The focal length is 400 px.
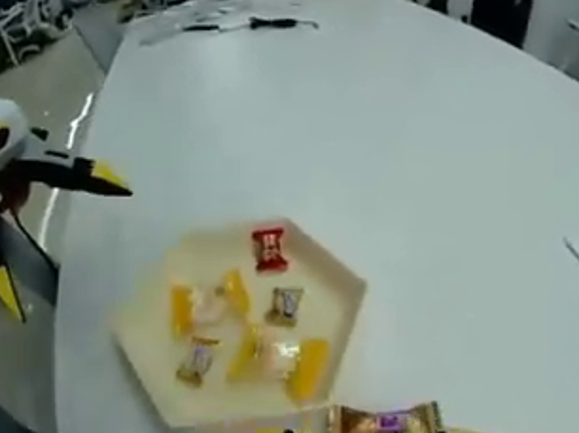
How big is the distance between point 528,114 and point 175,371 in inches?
29.49

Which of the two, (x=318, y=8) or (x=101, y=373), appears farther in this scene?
(x=318, y=8)

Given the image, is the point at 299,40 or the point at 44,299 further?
the point at 299,40

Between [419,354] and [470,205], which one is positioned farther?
[470,205]

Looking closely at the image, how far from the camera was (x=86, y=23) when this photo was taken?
994 mm

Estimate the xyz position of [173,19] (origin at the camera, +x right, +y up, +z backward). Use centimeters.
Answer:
(-44.1, 69.7, -126.5)

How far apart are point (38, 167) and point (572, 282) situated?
0.574 meters

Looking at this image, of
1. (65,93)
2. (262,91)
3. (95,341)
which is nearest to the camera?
(95,341)

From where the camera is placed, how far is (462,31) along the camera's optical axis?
3.870 ft

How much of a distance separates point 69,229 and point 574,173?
742mm

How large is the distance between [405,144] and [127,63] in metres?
0.800

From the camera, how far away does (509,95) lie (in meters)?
0.737

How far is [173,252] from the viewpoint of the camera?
384 mm

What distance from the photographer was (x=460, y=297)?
1.154ft

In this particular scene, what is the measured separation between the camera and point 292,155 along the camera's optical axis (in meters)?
0.550

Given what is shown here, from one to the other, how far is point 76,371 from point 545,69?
1.246m

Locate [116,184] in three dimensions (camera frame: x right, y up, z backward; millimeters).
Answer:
(-178, 35, -381)

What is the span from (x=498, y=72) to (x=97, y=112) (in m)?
0.922

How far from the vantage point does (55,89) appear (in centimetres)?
336.7

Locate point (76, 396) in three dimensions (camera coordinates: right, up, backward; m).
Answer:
(-0.200, -0.151, -0.297)

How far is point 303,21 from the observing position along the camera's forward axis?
45.83 inches

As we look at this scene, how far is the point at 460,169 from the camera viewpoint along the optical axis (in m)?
0.517

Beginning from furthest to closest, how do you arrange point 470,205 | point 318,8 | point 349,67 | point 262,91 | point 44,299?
point 318,8 → point 349,67 → point 262,91 → point 470,205 → point 44,299
